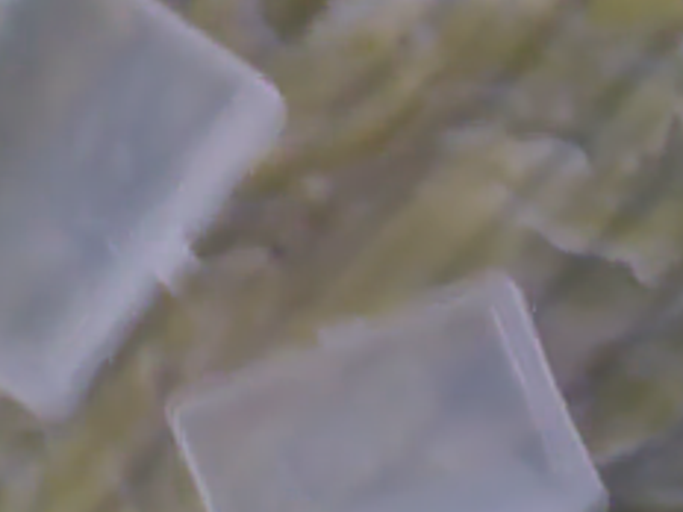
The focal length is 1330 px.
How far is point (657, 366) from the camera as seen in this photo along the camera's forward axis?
0.575m

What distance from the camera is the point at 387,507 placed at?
0.563m

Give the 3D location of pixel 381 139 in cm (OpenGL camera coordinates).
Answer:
(1.6, 4.7, -54.0)

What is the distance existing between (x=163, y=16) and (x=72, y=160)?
66 millimetres

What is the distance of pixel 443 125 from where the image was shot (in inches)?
21.39

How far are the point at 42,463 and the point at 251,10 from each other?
0.658 ft

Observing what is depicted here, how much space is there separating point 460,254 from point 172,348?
0.125m

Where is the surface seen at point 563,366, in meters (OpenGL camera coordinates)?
(0.096, -0.047, -0.569)

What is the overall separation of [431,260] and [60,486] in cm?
17.9

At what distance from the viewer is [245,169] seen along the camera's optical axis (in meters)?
0.533

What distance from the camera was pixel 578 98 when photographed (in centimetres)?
55.1

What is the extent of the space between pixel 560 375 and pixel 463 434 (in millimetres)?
49

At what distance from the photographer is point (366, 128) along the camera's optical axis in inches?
21.19

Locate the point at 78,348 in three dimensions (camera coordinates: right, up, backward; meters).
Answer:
(-0.085, -0.030, -0.426)

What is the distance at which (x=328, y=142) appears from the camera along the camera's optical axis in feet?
1.762

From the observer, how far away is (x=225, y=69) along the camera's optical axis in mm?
524

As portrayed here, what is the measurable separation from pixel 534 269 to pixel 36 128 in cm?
21.0

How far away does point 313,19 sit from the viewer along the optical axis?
1.733ft
